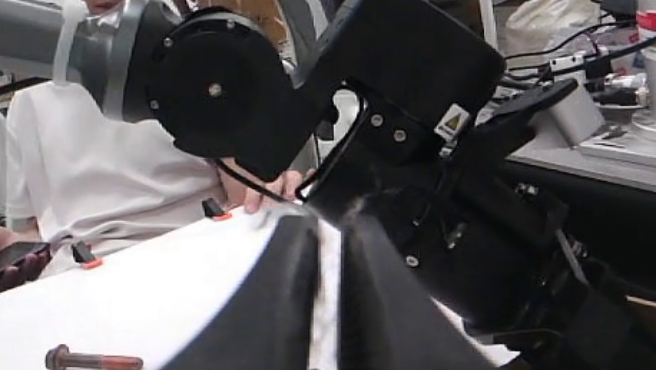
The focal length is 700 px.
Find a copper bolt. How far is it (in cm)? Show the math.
Position in the image: (58, 360)
Edges: (46, 359), (141, 359)
Size in pixels = 141 − 46 = 95 px
Physical size ≈ 6.9 cm
Distance from the camera = focal length × physical size / size in pixels = 700 × 6.9 / 95 = 50.8 cm
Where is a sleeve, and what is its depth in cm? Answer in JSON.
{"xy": [20, 207], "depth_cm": 95.1}
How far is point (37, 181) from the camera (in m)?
0.942
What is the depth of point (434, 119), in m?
0.288
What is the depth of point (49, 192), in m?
0.938
